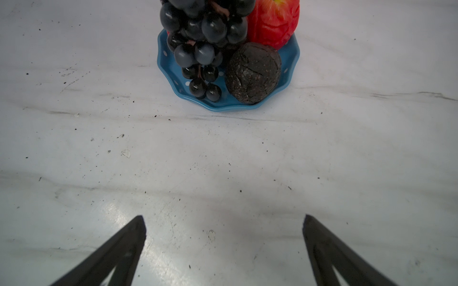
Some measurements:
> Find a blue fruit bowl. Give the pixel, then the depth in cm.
223,106, 20cm
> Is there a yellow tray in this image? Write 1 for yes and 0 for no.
0
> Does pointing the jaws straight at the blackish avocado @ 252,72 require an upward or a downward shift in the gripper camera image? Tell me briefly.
Go up to aim at the blackish avocado @ 252,72.
